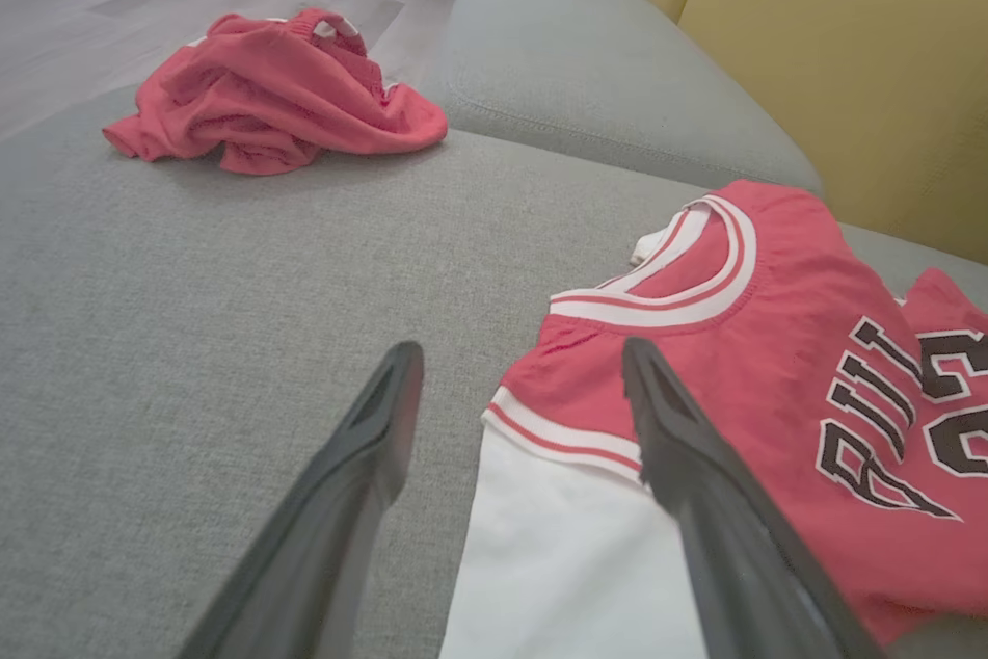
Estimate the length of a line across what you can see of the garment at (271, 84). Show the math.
Actual size ≈ 8.0 cm
Edges: (267, 20), (278, 172)
Apparent size = √((278 - 267)² + (172 - 20)²) = 152 px
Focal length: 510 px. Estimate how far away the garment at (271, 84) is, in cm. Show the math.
Depth = focal length × actual size / apparent size = 510 × 8.0 / 152 = 26.8 cm
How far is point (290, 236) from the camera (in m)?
0.257
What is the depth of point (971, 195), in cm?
58.6
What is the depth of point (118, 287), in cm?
21.3
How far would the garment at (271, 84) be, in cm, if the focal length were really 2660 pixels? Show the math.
Depth = focal length × actual size / apparent size = 2660 × 8.0 / 152 = 140.0 cm
